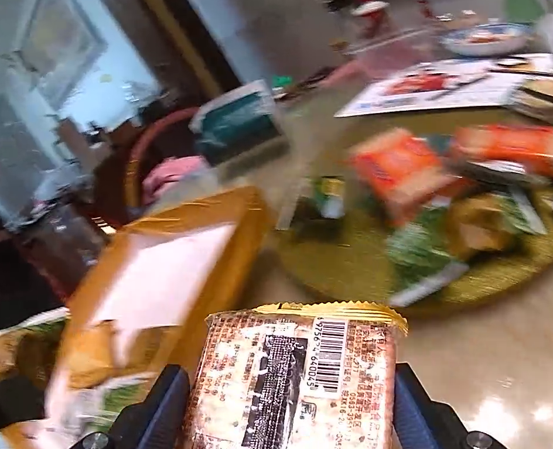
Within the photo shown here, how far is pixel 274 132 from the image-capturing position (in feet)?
1.817

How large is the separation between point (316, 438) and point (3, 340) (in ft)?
0.472

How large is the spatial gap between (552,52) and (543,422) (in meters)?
0.547

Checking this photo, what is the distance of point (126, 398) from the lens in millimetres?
227

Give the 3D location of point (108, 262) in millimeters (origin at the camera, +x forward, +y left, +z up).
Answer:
(428, 216, -43)

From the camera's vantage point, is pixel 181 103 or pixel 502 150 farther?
pixel 181 103

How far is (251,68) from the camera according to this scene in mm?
1925

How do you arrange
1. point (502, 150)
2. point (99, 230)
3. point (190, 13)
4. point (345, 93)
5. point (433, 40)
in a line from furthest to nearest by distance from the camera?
point (190, 13)
point (345, 93)
point (99, 230)
point (433, 40)
point (502, 150)

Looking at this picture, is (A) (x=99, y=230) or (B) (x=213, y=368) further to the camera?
(A) (x=99, y=230)

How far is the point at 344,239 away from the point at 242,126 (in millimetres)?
321

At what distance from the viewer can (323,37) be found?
1.614 metres

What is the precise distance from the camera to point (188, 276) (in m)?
0.358

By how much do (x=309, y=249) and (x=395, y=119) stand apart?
0.766ft

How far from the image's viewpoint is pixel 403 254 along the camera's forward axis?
205 millimetres

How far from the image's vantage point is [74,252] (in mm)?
545

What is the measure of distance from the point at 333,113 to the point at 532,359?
534mm

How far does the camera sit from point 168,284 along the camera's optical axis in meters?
0.367

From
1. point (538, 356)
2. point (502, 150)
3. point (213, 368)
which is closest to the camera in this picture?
point (213, 368)

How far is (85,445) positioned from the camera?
0.064 metres

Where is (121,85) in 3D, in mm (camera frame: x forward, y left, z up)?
(1470, 702, 658)

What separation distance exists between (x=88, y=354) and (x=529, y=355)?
359 millimetres

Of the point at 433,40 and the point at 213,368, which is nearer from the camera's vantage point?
the point at 213,368

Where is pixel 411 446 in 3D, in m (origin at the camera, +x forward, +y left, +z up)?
(0.079, -0.037, -0.059)
